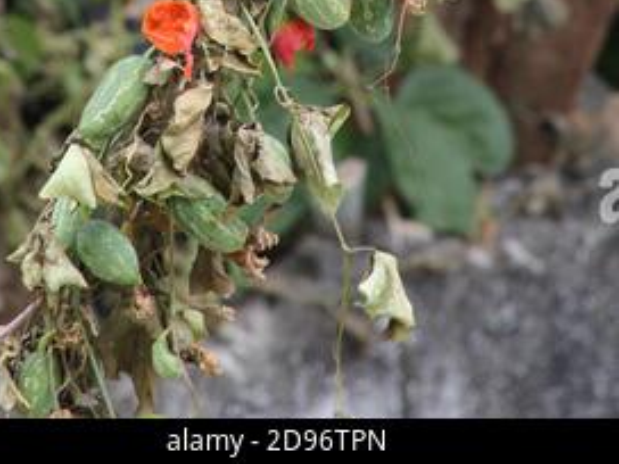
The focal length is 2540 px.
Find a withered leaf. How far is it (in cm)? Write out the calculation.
Pixel: (317, 153)
Opposite edges: (312, 110), (326, 212)
Apparent size = sqrt((326 - 312)**2 + (212 - 110)**2) = 103 px
Actual size ~ 4.6 cm
Depth = focal length * actual size / apparent size = 2540 * 4.6 / 103 = 113.4 cm
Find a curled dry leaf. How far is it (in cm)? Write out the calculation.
Pixel: (388, 296)
Opposite edges: (374, 255), (401, 340)
Apparent size = sqrt((401 - 374)**2 + (340 - 255)**2) = 89 px
Actual size ~ 4.0 cm
Depth = focal length * actual size / apparent size = 2540 * 4.0 / 89 = 114.2 cm
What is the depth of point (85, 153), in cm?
111.0
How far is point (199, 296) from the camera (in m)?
1.203
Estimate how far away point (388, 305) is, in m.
1.135
